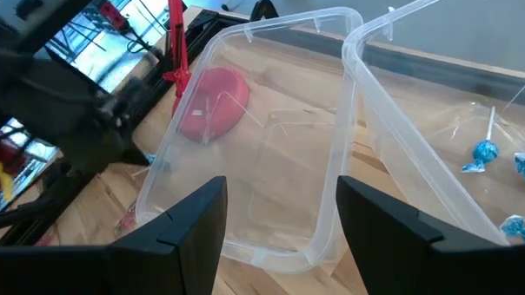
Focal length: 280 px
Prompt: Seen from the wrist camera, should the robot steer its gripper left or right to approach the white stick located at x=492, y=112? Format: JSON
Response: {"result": "right"}

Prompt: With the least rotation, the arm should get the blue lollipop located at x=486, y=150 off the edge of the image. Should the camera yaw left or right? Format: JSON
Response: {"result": "left"}

